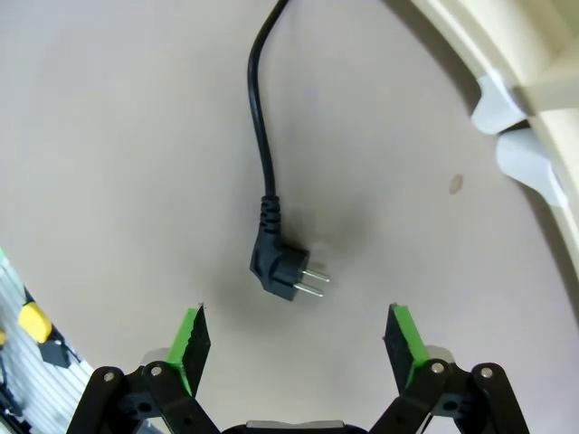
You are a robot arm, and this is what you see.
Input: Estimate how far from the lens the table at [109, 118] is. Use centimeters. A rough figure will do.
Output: 22 centimeters.
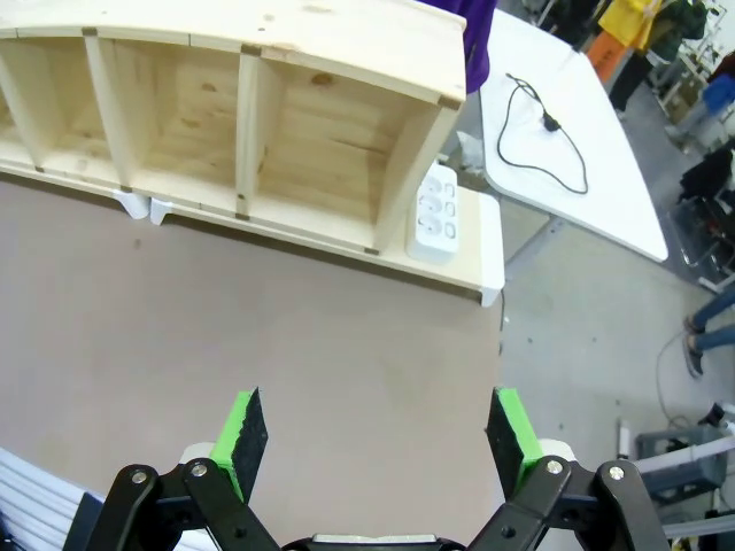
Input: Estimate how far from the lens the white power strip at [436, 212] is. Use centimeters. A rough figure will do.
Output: 62 centimeters.
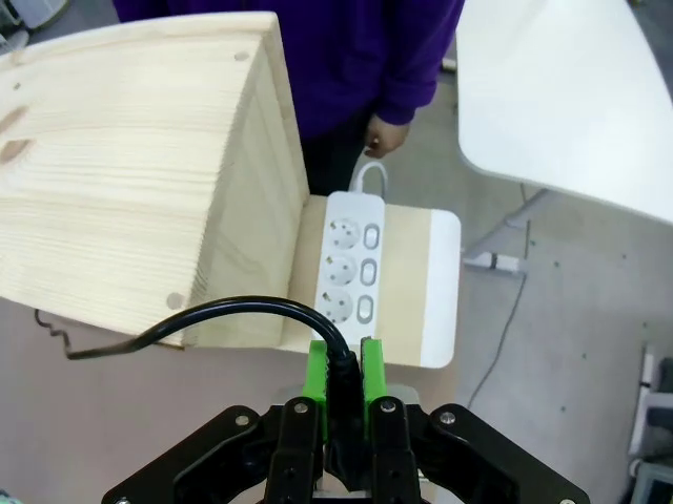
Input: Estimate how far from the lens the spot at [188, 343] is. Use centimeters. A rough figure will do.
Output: 17 centimeters.
